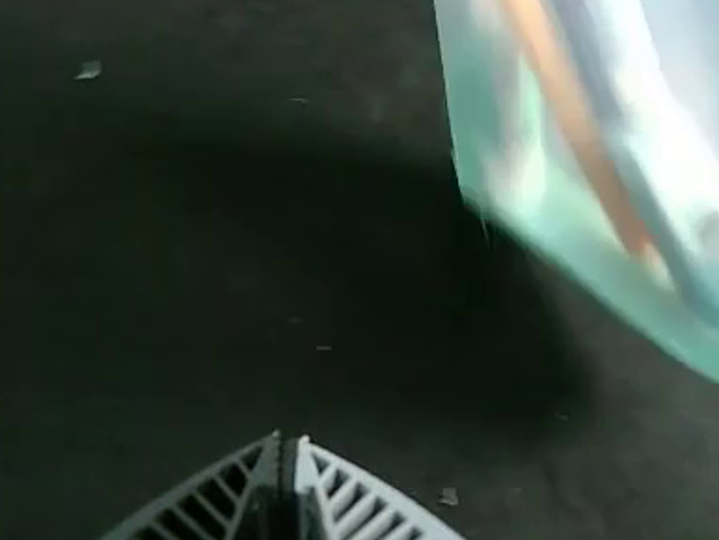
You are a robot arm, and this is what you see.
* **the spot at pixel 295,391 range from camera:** 277 millimeters
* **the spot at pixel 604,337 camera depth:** 291 millimeters
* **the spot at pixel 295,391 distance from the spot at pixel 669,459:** 125 millimeters
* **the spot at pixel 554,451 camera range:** 277 millimeters
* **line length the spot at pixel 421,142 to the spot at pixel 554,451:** 119 millimeters
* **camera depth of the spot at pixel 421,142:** 311 millimeters
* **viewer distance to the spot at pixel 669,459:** 279 millimeters
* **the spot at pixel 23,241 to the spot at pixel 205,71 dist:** 89 millimeters
